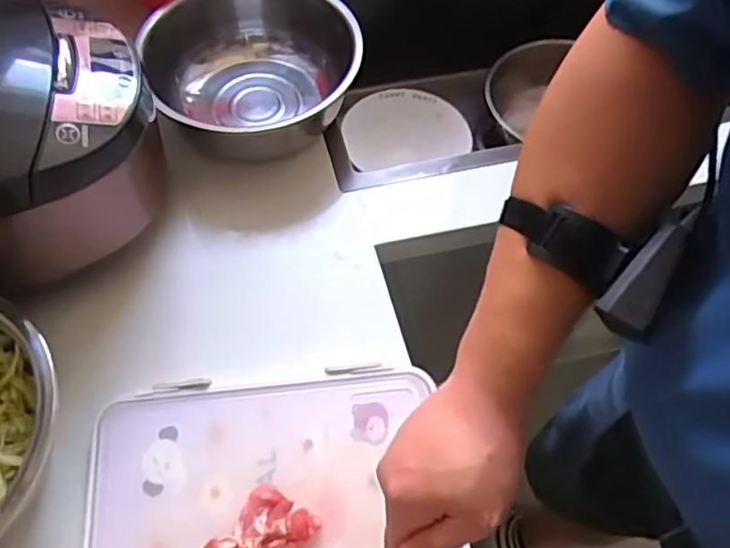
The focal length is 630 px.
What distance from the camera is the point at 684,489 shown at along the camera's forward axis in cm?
39.7

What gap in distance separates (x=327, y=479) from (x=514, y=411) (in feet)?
0.714

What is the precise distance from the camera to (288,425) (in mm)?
579

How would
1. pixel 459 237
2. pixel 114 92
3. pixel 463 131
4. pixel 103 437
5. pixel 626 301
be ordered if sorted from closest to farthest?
pixel 626 301 → pixel 103 437 → pixel 114 92 → pixel 459 237 → pixel 463 131

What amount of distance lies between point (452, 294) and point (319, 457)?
538mm

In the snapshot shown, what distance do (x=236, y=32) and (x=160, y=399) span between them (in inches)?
19.65

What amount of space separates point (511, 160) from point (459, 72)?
452 millimetres

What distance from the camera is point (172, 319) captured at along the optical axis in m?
0.711

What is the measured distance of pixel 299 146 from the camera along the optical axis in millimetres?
755

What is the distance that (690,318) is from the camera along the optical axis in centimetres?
37.8

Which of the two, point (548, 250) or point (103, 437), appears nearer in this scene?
point (548, 250)

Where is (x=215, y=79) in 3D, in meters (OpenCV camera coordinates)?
(-0.198, -0.257, 0.800)

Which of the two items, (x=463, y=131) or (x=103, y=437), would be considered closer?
(x=103, y=437)

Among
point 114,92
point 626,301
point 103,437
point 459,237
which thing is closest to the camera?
point 626,301

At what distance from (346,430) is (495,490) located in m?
0.211

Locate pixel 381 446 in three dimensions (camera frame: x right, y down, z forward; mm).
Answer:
(13, 152, 570)

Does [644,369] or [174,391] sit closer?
[644,369]

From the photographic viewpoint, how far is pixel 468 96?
1.103 m

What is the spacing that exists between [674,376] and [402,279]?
2.101ft

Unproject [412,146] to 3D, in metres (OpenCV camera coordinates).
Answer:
(0.075, -0.207, 1.010)

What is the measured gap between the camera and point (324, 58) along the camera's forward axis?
2.312 ft

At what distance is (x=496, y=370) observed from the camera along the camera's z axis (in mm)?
402

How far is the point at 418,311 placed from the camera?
40.94 inches
